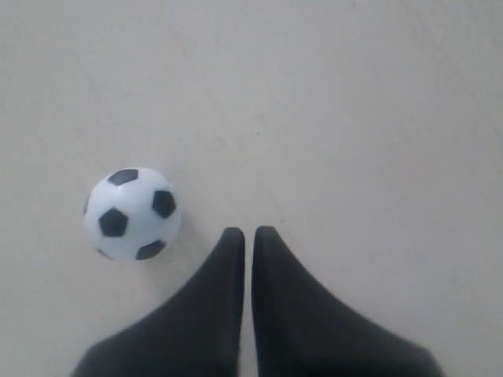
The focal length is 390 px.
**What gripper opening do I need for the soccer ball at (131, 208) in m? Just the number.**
0.033

